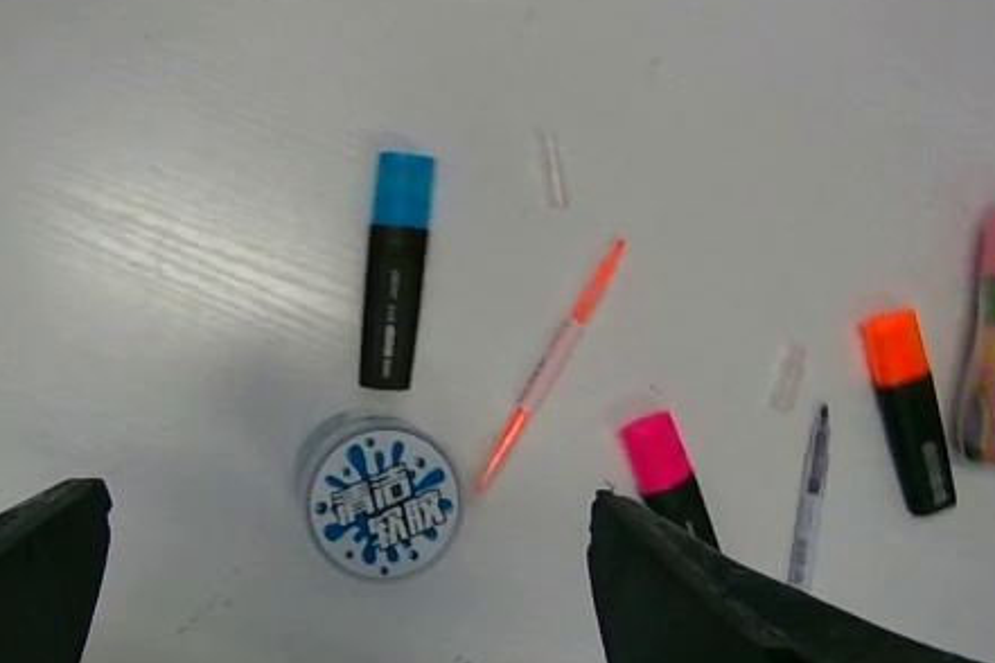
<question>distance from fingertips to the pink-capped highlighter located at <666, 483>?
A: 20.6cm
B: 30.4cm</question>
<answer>B</answer>
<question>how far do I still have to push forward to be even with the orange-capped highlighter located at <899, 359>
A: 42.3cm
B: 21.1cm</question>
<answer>B</answer>
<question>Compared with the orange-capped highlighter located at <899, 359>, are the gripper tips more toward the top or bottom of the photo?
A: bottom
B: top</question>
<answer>A</answer>
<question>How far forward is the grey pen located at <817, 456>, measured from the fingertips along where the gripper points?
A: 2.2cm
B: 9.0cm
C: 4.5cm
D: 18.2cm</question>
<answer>D</answer>
